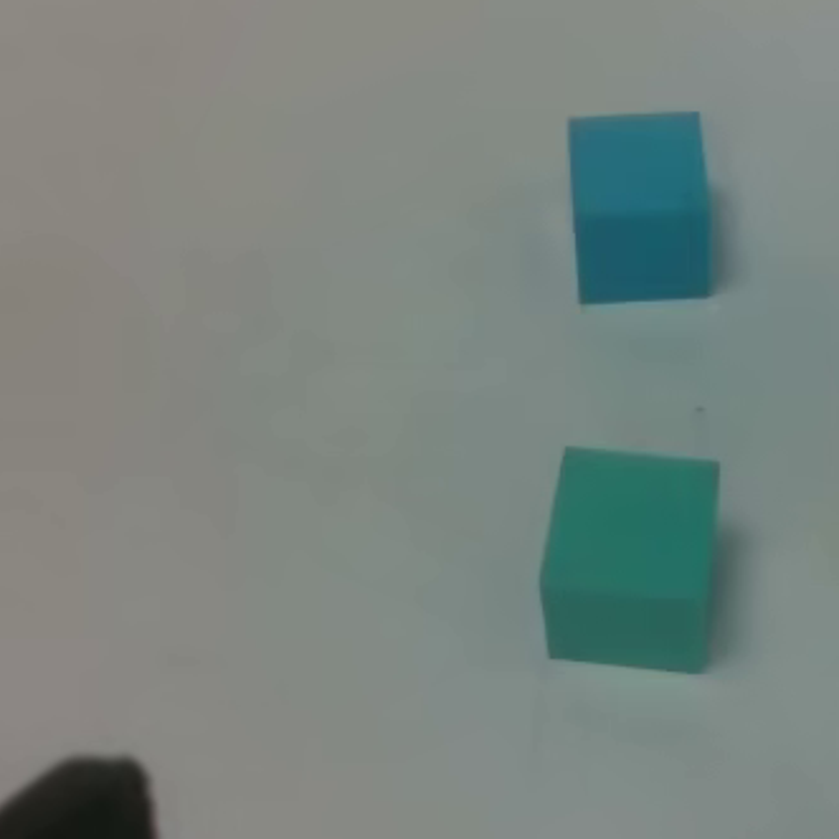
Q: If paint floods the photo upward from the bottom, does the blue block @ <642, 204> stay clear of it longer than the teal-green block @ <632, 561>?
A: yes
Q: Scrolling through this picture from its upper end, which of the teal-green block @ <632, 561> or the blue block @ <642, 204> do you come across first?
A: the blue block
